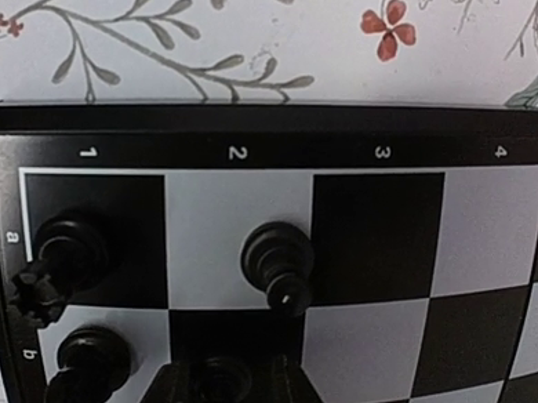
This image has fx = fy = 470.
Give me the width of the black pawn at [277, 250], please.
14 millimetres
